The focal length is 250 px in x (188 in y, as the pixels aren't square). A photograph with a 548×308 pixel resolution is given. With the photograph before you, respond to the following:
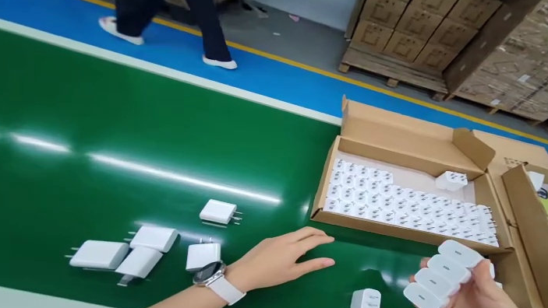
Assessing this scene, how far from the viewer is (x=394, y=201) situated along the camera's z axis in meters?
0.431

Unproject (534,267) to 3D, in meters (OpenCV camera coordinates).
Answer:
(0.444, 0.251, 0.308)

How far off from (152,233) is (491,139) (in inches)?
32.73

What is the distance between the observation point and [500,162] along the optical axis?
537 mm

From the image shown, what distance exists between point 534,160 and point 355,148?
53.5 centimetres

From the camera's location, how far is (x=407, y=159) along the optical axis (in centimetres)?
55.2

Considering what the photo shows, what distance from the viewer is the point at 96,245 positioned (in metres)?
0.366

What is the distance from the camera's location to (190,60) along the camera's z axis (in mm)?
2320

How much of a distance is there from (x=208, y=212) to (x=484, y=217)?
1.769ft

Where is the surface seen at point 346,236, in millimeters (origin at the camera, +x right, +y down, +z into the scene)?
(130, 197, 411)

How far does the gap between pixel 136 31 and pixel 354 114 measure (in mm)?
2213

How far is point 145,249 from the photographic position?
351 millimetres

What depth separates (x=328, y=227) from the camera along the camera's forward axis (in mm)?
420

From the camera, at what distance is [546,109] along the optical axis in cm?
224.8

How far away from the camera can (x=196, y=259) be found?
35.4 centimetres

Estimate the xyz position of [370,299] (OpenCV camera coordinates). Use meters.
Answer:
(0.130, 0.266, 0.285)
